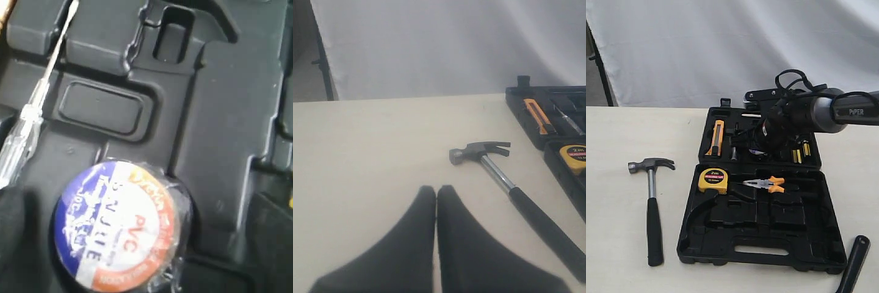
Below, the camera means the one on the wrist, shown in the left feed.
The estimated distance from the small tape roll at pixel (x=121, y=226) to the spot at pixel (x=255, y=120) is 8 cm.
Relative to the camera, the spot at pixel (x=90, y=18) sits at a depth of 15 cm.
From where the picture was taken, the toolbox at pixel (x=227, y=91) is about 15 cm away.
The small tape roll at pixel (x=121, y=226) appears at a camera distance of 12 cm.
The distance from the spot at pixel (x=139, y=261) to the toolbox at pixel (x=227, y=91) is 9 cm.
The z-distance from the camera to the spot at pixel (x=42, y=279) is 12 cm.
